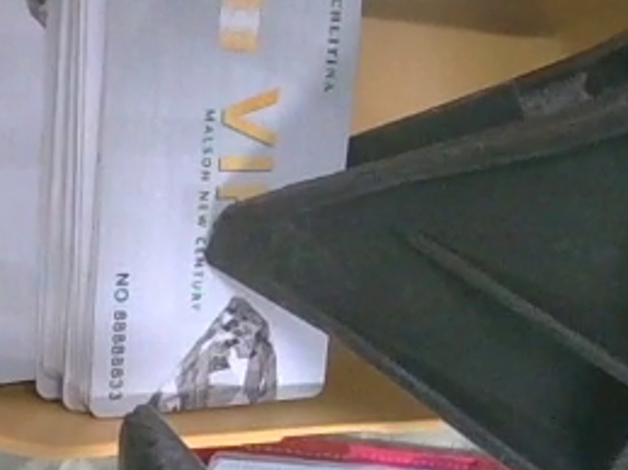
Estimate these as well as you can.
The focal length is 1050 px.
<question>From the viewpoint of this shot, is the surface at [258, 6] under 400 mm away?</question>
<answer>Yes</answer>
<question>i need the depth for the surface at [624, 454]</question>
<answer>It's roughly 6.9 in from the lens.</answer>
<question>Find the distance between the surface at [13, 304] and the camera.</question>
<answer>The depth is 7.4 in.</answer>
